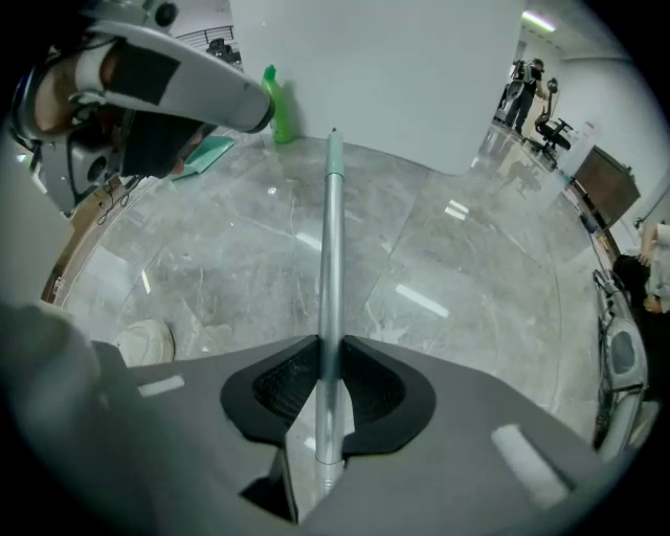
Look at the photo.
> the camera and the spot at pixel [397, 203] less than 400 millimetres apart?
yes
> More than 70 millimetres between the camera and the spot at pixel [452, 336]?
yes
> Which is farther out, the spot at pixel [400, 208] or the spot at pixel [296, 143]?
I'd go with the spot at pixel [296, 143].
> How far is the spot at pixel [267, 138] away from the spot at pixel [452, 336]?
That's roughly 746 millimetres.
> how much further is the spot at pixel [267, 138] than the spot at pixel [394, 246] from the cam
About 239 millimetres further away.
> What distance separates the spot at pixel [255, 239] from the camera?
About 239 millimetres from the camera.
> how far is the spot at pixel [394, 246] from the spot at pixel [400, 208] in real life
Estimated: 86 millimetres.
